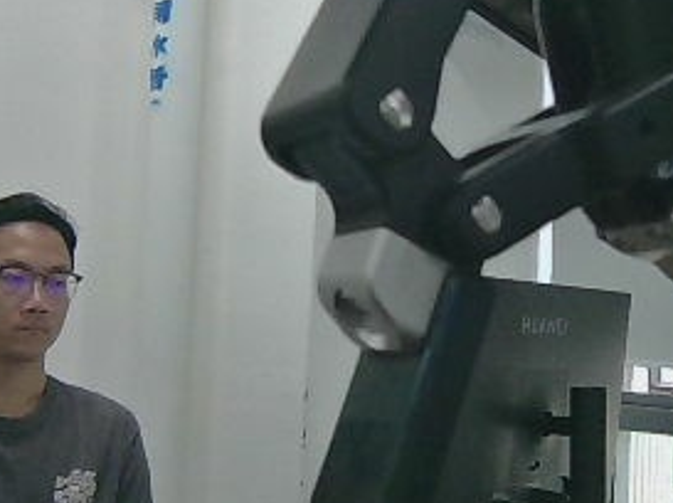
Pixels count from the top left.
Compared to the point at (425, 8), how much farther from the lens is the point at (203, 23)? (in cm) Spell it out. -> two hundred forty-six centimetres
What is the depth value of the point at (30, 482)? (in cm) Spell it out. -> one hundred seventy-six centimetres
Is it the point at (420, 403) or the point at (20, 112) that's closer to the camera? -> the point at (420, 403)
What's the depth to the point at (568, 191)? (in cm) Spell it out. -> seventeen centimetres
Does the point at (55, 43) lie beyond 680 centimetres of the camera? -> no
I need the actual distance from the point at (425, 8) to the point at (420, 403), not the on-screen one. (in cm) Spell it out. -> six centimetres
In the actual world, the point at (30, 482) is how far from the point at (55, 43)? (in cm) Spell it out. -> one hundred twenty-seven centimetres
